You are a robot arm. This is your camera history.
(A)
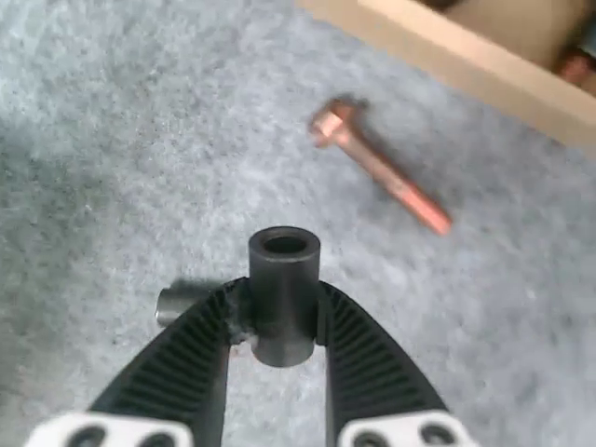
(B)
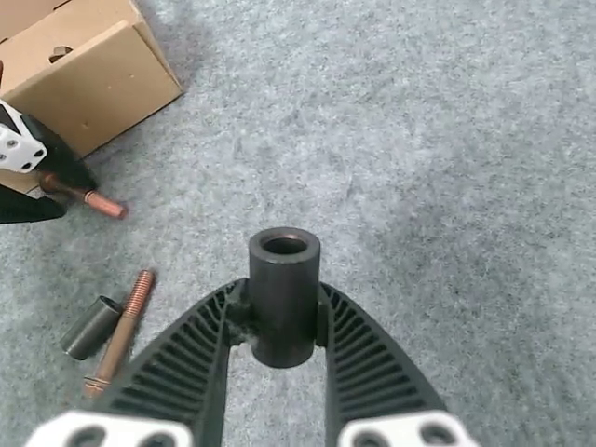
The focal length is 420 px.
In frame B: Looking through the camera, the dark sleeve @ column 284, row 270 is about 0.109 m away.
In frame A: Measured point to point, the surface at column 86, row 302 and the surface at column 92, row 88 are 0.098 m apart.
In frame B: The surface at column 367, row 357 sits 0.097 m from the camera.
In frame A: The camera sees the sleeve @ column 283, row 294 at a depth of 0.111 m.
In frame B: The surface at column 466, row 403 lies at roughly 0.199 m from the camera.
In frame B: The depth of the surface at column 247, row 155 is 0.281 m.
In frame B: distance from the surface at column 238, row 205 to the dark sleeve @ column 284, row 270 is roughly 0.164 m
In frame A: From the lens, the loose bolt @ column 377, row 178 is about 0.169 m away.
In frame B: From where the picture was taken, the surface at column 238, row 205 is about 0.267 m away.
